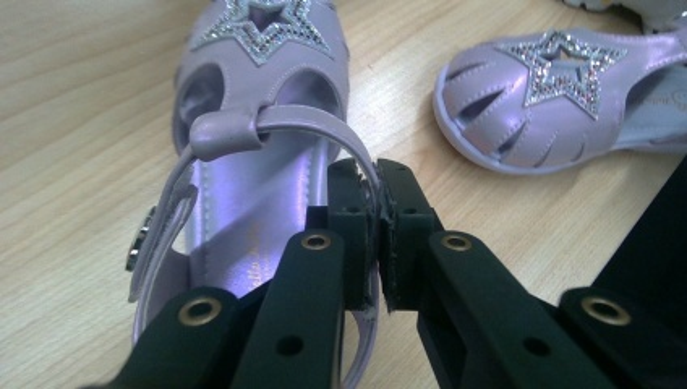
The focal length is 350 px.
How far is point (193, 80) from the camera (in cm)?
11.7
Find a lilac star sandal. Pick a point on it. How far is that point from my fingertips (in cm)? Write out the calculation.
Where the fingertips would meet: at (374, 200), depth ≈ 11.2 cm
Lilac star sandal: at (556, 98), depth ≈ 14.8 cm
Ahead = object depth - fingertip depth = 14.8 - 11.2 = 3.6 cm
Right of the fingertips ≈ 8.1 cm
Down from the fingertips ≈ -4.3 cm
Distance = √(ahead² + right² + down²) = √(3.6² + 8.1² + (-4.3)²) = 9.9 cm
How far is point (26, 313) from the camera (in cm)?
12.0
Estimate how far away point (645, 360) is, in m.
0.049
